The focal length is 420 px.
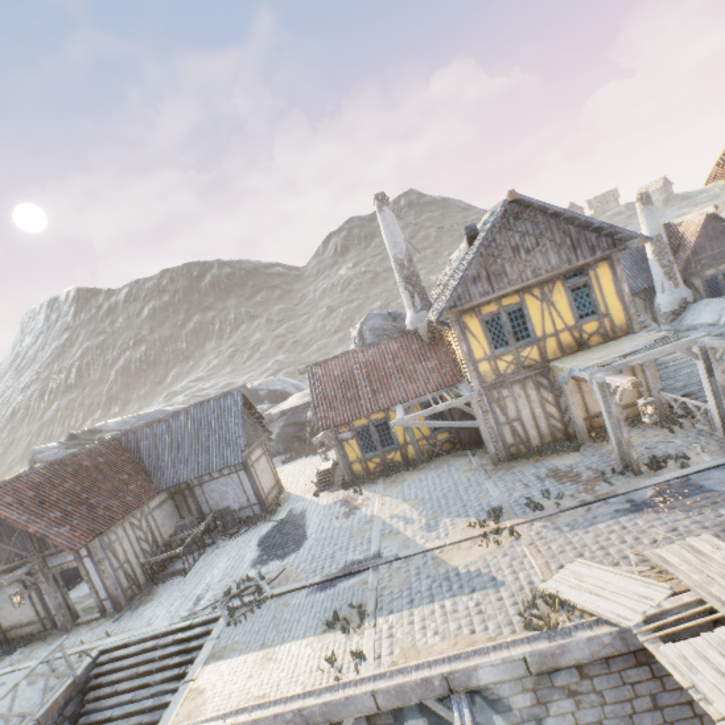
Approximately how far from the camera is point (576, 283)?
1508cm

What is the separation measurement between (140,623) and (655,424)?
60.5 feet

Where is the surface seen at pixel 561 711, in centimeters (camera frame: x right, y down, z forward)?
(358, 630, 746)

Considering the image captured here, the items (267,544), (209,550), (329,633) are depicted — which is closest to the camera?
(329,633)

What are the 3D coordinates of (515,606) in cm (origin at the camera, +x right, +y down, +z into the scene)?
(314, 505, 860)

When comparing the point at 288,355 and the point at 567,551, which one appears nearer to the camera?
the point at 567,551

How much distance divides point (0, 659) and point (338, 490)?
13929 mm

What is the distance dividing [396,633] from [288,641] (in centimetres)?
291

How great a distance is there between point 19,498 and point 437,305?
674 inches

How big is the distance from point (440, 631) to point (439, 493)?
6.80 m

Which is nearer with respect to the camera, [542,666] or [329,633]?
[542,666]

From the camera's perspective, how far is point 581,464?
44.9ft

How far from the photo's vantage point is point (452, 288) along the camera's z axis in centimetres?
1491

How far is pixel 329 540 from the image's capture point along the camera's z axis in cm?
1453

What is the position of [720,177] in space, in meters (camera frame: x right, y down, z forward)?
(13.90, -7.14, 17.53)

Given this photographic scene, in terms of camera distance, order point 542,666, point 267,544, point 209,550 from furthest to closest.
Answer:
point 209,550, point 267,544, point 542,666

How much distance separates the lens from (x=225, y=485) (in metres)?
19.6

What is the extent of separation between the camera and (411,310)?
2026cm

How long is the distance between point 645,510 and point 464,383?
836 cm

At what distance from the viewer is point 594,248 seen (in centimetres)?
1473

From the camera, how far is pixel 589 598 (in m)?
7.97

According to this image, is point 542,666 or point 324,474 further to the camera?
point 324,474

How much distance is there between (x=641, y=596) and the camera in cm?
753
